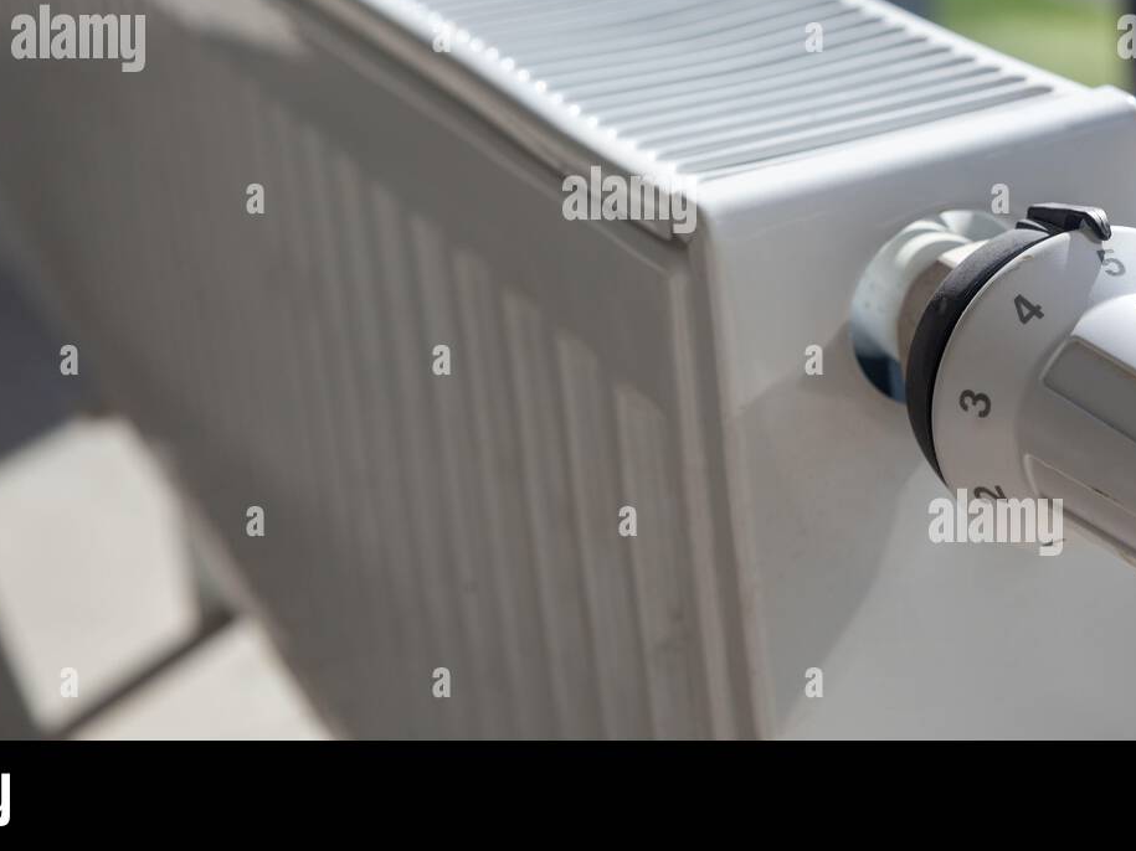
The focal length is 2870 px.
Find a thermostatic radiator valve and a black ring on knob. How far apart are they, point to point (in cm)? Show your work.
Thermostatic radiator valve: at (1115, 403), depth ≈ 46.7 cm
Black ring on knob: at (946, 320), depth ≈ 48.6 cm
Offset in the image plane ≈ 2.9 cm
Depth offset = 48.6 - 46.7 = 1.9 cm
Straight-line distance = sqrt(offset in the image plane^2 + depth offset^2) = sqrt(2.9^2 + 1.9^2) = 3.5 cm
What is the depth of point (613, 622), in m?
0.597
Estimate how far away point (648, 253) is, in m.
0.519
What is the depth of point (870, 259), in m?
0.509
